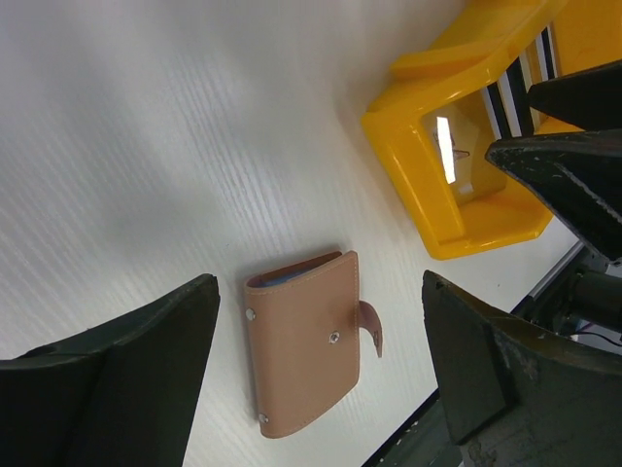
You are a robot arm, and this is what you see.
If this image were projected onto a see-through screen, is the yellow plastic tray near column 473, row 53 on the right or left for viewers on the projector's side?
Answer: right
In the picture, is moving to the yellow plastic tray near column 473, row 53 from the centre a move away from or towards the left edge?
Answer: away from
